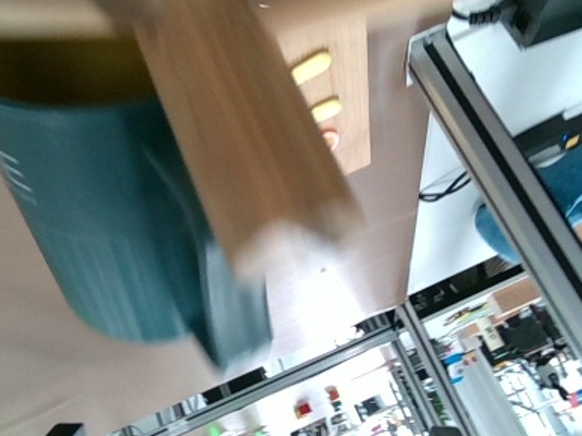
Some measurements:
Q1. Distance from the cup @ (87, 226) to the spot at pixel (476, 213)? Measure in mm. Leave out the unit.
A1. 1189

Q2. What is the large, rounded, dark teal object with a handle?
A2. A mug

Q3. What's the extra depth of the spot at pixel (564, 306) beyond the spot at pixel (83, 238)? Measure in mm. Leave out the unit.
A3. 339

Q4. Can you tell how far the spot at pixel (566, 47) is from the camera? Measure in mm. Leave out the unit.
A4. 747

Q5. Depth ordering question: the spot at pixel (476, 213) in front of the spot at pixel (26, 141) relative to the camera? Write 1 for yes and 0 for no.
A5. 0

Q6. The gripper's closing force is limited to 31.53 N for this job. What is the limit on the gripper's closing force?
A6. The closing force is limited to 31.53 N.

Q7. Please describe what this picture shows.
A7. The picture shows a tilted close view of a tabletop holding several objects, with a metal frame around it and a busy workspace beyond.

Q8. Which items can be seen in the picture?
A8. A mug, a wooden piece, a board with yellow pieces, metal framing and a cluttered room are visible.

